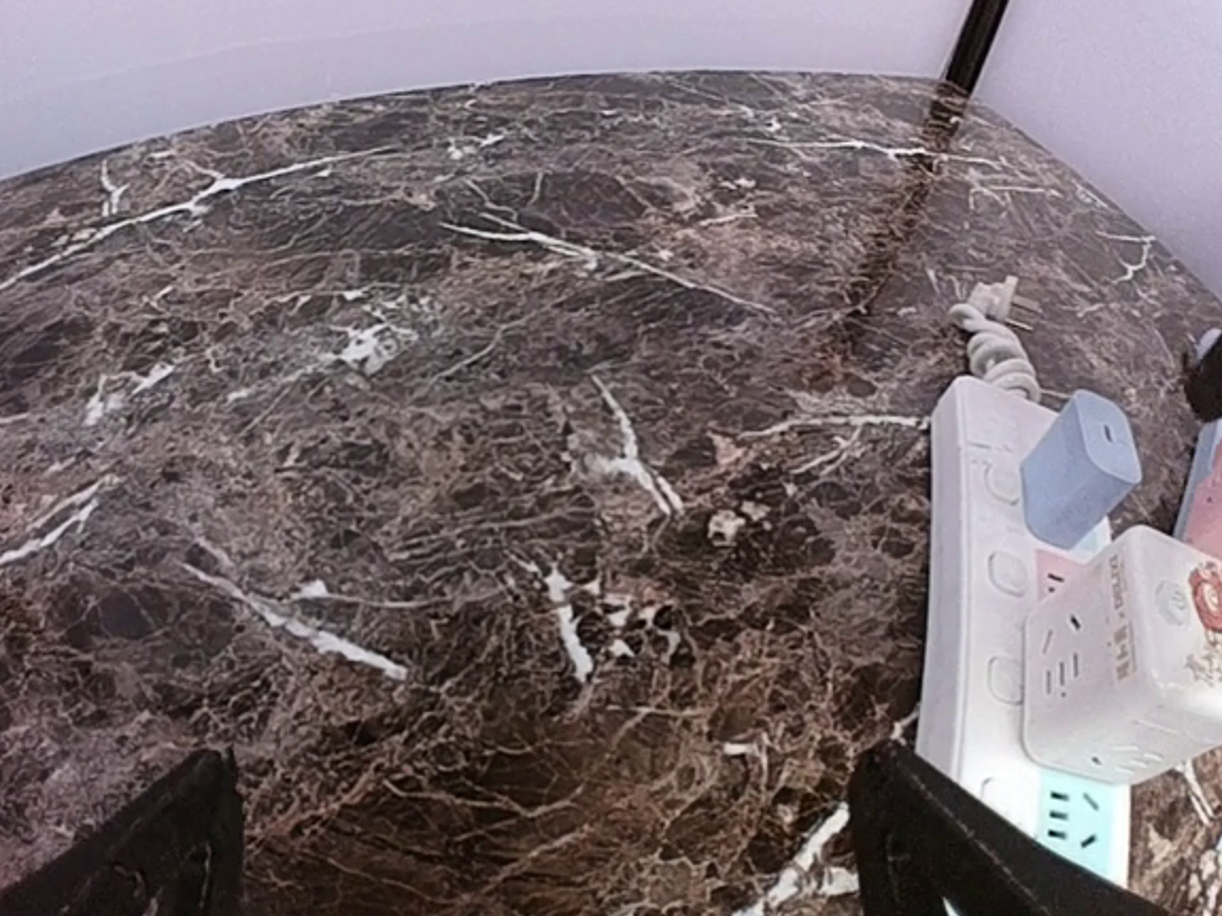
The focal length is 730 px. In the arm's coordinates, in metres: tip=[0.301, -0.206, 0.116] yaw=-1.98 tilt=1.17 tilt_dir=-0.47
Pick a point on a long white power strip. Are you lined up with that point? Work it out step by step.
Long white power strip: pixel (993, 570)
Spot straight below the gripper: (503, 880)
Gap right in the image: about 0.164 m
Gap up in the image: about 0.082 m
Image right, in the arm's axes = (cos(yaw), sin(yaw)) = (cos(-1.98), sin(-1.98)) = (-0.398, -0.917)
Image up, in the arm's axes = (-sin(yaw), cos(yaw)) = (0.917, -0.398)
Move = gap right * image right + gap up * image up = 0.164 * (-0.398, -0.917) + 0.082 * (0.917, -0.398) = (0.010, -0.183) m
Goal = tip + move = (0.301, -0.206) + (0.010, -0.183) = (0.311, -0.389) m
Length of the move = sqrt(0.010^2 + (-0.183)^2) = 0.183 m
Lined up (within 0.02 m)? 0.183 >= 0.02, so no
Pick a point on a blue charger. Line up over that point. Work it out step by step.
Blue charger: pixel (1082, 464)
Spot straight below the gripper: (503, 880)
Gap right in the image: about 0.189 m
Gap up in the image: about 0.100 m
Image right, in the arm's axes = (cos(yaw), sin(yaw)) = (cos(-1.98), sin(-1.98)) = (-0.398, -0.917)
Image up, in the arm's axes = (-sin(yaw), cos(yaw)) = (0.917, -0.398)
Move = gap right * image right + gap up * image up = 0.189 * (-0.398, -0.917) + 0.100 * (0.917, -0.398) = (0.016, -0.213) m
Goal = tip + move = (0.301, -0.206) + (0.016, -0.213) = (0.317, -0.419) m
Length of the move = sqrt(0.016^2 + (-0.213)^2) = 0.214 m
Lined up before moving (within 0.02 m)? 0.214 >= 0.02, so no
